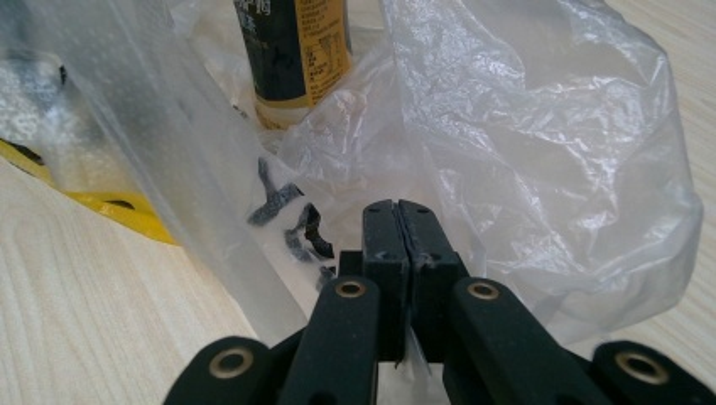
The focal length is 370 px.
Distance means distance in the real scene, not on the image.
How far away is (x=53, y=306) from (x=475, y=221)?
192 millimetres

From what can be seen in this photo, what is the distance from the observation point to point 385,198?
174mm

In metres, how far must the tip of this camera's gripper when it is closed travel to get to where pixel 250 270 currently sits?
0.067

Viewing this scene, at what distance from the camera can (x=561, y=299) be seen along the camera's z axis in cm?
13.8

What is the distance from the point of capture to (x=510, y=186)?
16.8 cm

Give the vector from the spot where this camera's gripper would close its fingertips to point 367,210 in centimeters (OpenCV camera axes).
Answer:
(-0.6, -0.4, -0.8)

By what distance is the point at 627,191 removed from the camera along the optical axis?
16.0 centimetres

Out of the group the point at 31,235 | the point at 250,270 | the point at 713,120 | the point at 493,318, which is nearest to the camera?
the point at 493,318

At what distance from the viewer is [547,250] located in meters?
0.155

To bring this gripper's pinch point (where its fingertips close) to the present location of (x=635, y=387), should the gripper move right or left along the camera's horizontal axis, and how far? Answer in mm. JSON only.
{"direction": "right", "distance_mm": 30}

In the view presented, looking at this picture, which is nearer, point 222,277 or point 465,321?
point 465,321

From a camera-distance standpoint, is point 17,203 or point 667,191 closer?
point 667,191

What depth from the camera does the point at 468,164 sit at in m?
0.172

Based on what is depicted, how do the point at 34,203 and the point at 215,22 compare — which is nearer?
the point at 34,203

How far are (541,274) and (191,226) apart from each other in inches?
5.52

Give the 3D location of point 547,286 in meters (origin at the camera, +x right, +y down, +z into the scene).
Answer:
(0.075, 0.033, 0.144)

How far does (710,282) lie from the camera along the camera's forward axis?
16.9 cm

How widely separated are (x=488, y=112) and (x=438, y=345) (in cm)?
13.5

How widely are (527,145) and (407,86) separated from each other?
0.064 meters

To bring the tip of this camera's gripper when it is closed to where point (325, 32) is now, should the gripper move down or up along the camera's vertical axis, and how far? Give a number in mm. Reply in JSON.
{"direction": "up", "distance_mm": 84}

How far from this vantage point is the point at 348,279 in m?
0.074

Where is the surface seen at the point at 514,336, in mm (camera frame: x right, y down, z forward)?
(25, 21, 57)

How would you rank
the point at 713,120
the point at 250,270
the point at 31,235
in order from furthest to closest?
1. the point at 713,120
2. the point at 31,235
3. the point at 250,270

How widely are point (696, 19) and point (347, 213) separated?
31.2cm

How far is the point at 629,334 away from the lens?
15.5 centimetres

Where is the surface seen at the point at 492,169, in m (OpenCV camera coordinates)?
(0.063, -0.015, 0.171)

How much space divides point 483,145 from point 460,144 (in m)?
0.011
